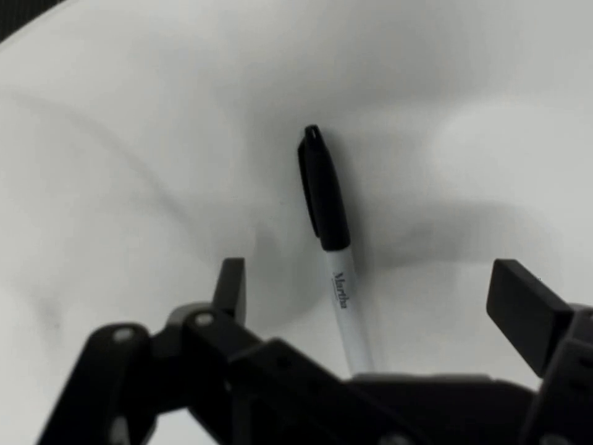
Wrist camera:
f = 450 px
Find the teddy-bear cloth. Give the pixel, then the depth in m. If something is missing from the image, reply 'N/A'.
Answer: N/A
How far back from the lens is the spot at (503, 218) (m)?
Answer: 0.210 m
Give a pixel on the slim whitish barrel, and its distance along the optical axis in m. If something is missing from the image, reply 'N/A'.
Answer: (343, 296), 0.222 m
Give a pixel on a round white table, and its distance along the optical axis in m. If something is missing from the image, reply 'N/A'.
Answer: (37, 216), 0.219 m
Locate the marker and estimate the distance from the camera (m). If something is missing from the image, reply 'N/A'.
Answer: (337, 238), 0.206 m
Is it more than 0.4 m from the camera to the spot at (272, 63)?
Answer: no
